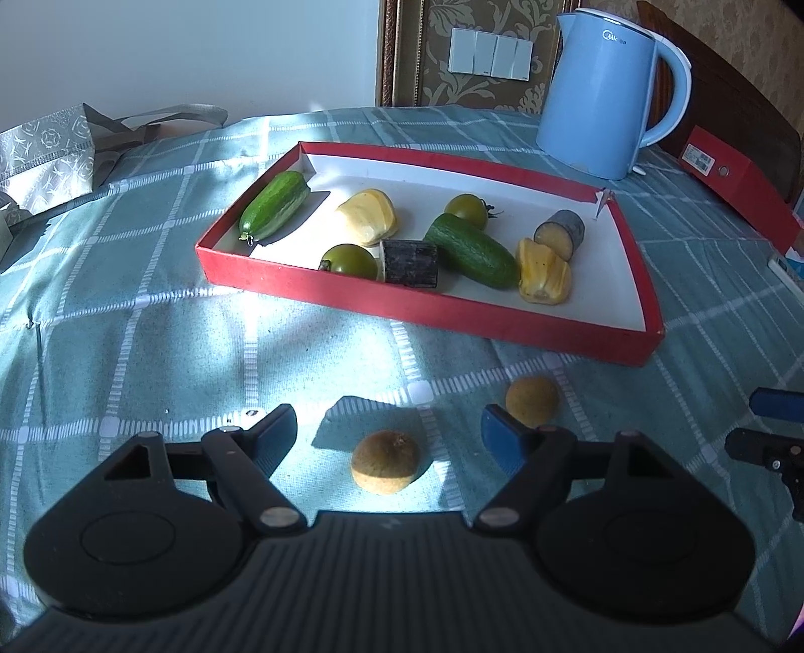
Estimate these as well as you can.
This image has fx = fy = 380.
Q: If the small round brown-yellow fruit at (383,465) tows the blue kettle behind it, which way is the pair heading in the image, right or left?
A: Left
Q: Suppose the small round brown-yellow fruit at (383,465) were placed in the blue kettle's spot. Would it appear smaller in the camera image than it does now?
A: Yes
Q: If the blue kettle were knocked straight sideways toward the closer of the photo's left and right edges, which edge would it head for, left or right?
A: Right
Q: Which fits the blank to make this false, closer to or farther from: 'the blue kettle is ___ the camera than the small round brown-yellow fruit at (383,465)'?
A: Closer to
